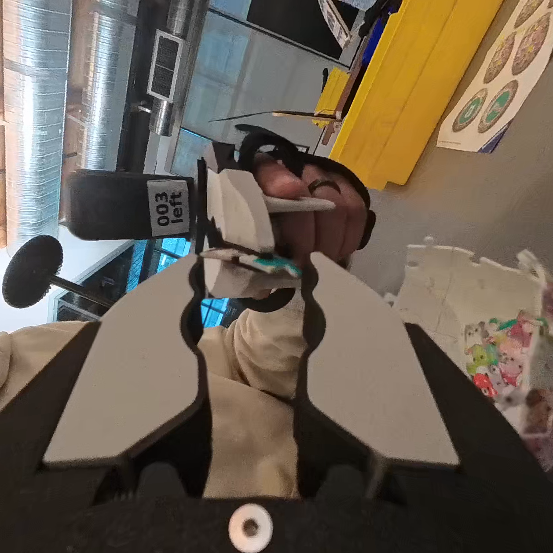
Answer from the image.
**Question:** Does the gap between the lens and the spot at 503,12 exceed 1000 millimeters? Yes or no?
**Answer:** No.

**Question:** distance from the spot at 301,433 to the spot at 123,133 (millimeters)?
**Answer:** approx 5224 millimeters

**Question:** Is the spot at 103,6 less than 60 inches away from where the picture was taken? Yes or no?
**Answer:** No.

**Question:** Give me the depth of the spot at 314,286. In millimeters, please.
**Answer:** About 111 millimeters.

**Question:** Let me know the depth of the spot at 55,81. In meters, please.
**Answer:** The camera is 2.609 meters from the spot at 55,81.

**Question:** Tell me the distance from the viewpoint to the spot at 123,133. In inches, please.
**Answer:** 178.0 inches.

